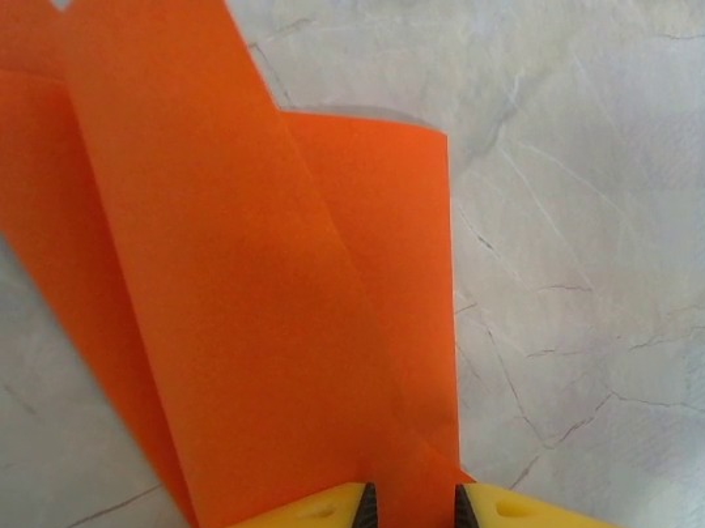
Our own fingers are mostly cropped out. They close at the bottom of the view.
I'd like to know the vertical offset, gripper frame, from my fingers' line to the paper at 262,288. Use cm.
up 4.1
is the gripper right of the paper at 262,288
Return a boolean.
true
